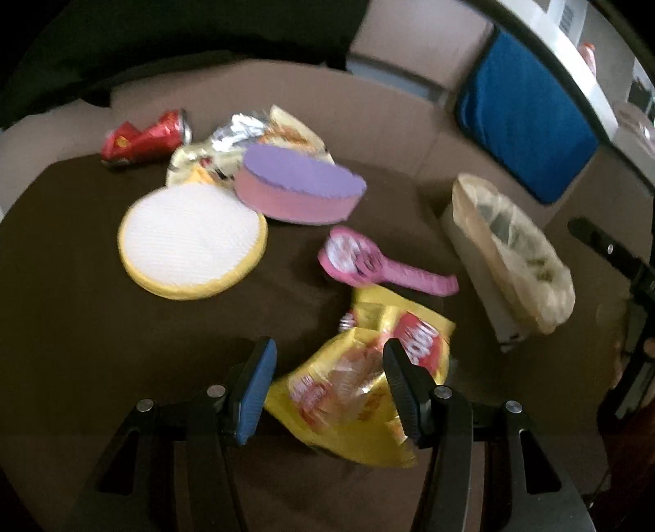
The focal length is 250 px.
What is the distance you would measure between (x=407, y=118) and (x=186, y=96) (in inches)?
10.77

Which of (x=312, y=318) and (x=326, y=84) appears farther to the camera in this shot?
(x=326, y=84)

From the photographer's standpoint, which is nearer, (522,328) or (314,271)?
(314,271)

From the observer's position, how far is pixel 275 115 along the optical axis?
21.5cm

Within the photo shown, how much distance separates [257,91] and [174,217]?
18.6 centimetres

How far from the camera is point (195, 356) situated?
116 millimetres

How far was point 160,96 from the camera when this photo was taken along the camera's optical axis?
0.192 meters

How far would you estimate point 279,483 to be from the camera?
8.8cm

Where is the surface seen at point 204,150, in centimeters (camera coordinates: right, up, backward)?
(-13.2, 13.4, -22.0)

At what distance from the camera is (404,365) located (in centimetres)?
9.1

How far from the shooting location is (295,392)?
106 mm

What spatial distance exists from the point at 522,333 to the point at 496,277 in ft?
0.302

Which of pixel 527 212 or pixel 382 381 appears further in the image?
pixel 527 212

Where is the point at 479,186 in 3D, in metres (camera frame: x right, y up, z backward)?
(0.237, 0.142, -0.326)

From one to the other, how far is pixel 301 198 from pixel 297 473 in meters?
0.170

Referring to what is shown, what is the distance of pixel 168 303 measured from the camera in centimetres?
12.9

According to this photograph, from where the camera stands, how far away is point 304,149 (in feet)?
0.851
